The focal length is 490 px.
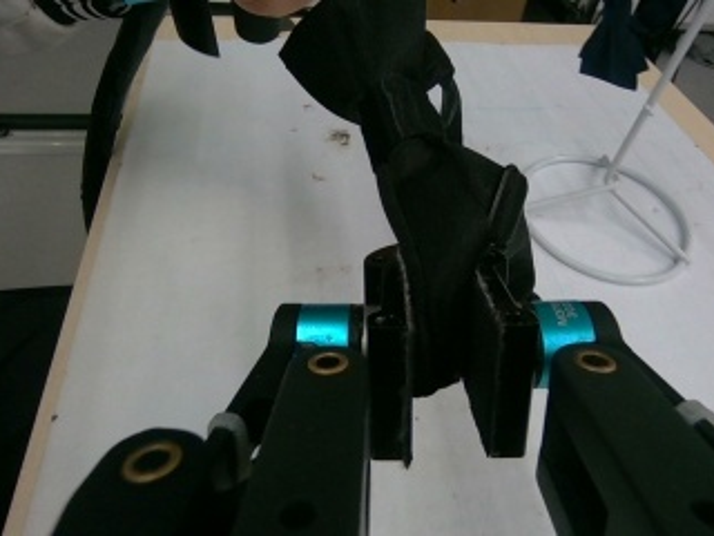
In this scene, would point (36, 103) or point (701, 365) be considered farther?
point (36, 103)

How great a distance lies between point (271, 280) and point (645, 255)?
26.8 centimetres

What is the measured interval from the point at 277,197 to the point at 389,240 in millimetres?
89

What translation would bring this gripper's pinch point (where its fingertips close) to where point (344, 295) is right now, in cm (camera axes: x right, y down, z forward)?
(-2.2, 1.1, 19.3)

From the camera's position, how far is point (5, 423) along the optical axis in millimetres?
388

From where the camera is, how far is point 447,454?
0.804ft

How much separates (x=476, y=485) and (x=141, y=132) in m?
0.356

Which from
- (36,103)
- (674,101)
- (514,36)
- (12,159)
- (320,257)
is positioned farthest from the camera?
(36,103)

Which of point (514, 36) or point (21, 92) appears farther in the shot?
point (21, 92)

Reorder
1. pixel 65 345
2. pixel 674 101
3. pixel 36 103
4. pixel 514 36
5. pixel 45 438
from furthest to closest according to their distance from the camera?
1. pixel 36 103
2. pixel 514 36
3. pixel 674 101
4. pixel 65 345
5. pixel 45 438

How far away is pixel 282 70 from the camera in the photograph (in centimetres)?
47.3

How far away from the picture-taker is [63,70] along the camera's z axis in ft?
5.043

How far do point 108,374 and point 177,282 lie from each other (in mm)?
66

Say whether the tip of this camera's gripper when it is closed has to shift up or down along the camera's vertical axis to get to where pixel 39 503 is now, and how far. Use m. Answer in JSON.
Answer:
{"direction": "down", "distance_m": 0.099}

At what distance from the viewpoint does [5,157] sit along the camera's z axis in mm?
1286

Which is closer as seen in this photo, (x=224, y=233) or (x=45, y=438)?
(x=45, y=438)

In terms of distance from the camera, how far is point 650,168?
41.2 cm

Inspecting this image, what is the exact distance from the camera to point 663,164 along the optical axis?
0.417 meters

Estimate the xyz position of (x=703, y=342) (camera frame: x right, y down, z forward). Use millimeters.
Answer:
(222, 48, 298)

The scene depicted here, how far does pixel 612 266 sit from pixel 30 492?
36.1 cm

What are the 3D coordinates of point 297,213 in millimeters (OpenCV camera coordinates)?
(-42, -39, 349)

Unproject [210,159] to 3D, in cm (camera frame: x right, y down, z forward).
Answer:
(-11.3, -8.4, 38.1)

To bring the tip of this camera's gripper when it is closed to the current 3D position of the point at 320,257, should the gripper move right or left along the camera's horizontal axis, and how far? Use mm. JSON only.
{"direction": "left", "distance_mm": 39}

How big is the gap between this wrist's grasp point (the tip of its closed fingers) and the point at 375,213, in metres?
0.246

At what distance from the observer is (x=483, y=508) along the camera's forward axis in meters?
0.230

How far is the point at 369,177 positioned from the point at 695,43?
2.482 meters

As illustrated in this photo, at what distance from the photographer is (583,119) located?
455 mm
